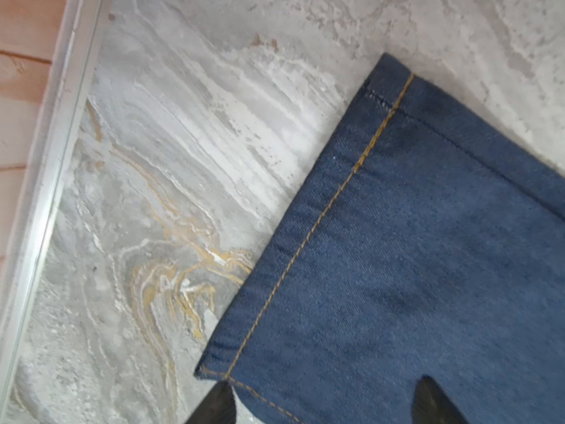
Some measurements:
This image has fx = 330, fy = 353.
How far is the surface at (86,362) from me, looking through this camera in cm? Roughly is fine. 20 cm
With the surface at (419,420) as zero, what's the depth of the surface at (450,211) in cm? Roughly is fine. 4 cm
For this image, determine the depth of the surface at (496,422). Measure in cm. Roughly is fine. 14 cm
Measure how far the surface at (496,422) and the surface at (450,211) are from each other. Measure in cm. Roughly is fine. 9 cm
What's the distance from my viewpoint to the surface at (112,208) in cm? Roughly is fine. 17 cm
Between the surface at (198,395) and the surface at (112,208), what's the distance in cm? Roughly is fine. 10 cm
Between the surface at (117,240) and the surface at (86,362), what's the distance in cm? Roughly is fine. 8 cm
